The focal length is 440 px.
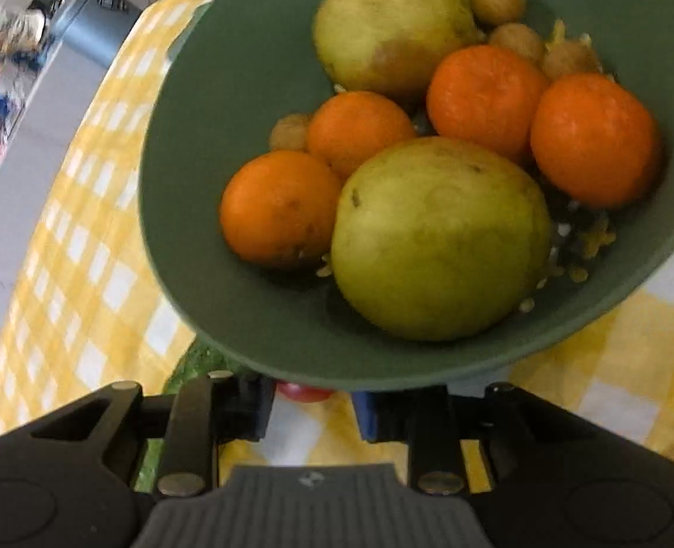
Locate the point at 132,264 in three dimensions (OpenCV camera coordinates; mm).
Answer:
(-133, -5, 268)

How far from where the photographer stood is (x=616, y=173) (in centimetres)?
9.7

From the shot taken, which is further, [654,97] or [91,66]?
[91,66]

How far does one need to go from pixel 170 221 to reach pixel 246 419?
0.072 m

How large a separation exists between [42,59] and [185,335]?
1.666 m

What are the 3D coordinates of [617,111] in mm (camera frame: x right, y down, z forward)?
(73, -41, 92)

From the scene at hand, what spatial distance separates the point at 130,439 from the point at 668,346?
5.81 inches

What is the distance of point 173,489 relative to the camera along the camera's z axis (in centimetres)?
5.5

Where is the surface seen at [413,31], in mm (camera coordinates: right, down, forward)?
(27, -83, 135)

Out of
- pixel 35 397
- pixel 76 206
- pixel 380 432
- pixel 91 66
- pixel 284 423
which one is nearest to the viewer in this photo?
pixel 380 432

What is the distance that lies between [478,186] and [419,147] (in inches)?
0.84

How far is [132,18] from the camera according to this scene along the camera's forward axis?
1155 mm

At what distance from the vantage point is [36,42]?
1.215 metres

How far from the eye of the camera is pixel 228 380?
0.331ft

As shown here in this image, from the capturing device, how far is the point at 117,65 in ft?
1.361

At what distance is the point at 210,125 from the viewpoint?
0.535 ft

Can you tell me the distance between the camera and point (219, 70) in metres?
0.164

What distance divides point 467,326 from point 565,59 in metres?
0.100

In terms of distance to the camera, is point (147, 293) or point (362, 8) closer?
point (362, 8)

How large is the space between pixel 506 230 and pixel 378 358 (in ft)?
0.143

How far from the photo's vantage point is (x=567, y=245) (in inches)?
4.78

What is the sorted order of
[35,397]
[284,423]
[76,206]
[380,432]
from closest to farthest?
[380,432]
[284,423]
[35,397]
[76,206]

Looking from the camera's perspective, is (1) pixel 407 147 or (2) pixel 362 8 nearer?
(1) pixel 407 147
